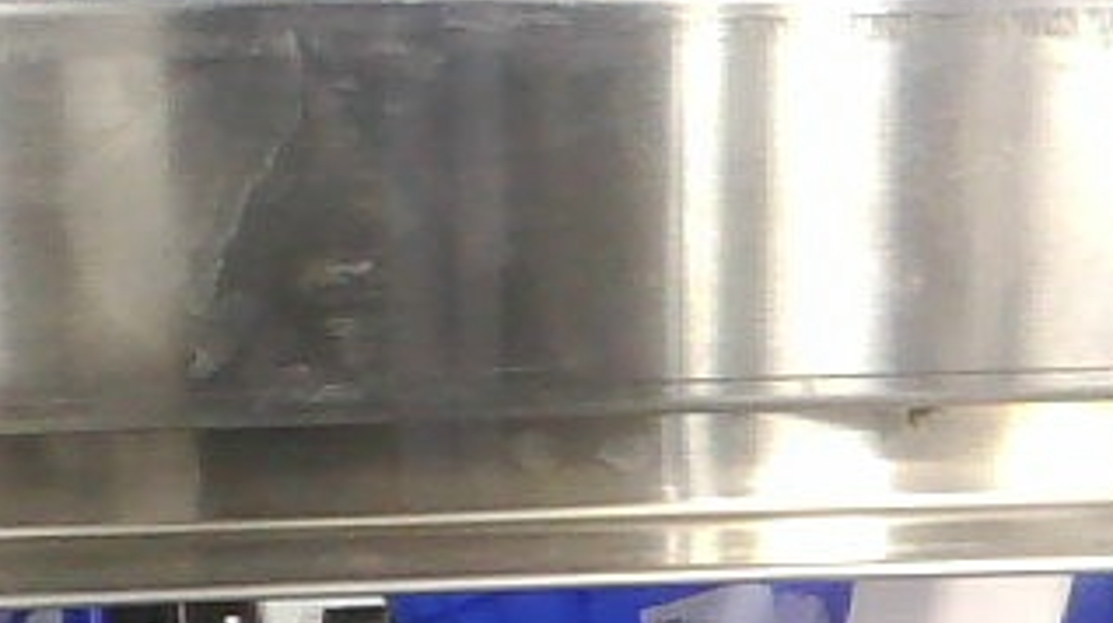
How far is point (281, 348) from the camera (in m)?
0.278
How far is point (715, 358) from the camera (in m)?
0.280
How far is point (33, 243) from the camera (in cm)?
27.0
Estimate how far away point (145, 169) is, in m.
0.269
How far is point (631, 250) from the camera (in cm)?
27.6
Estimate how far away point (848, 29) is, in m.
0.268
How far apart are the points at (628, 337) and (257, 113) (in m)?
0.069
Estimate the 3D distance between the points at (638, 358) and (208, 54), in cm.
8.3
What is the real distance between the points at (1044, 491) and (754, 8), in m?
0.112
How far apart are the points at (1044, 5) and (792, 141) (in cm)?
4.4
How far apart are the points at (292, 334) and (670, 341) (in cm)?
6.1
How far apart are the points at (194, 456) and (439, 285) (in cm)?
6.5
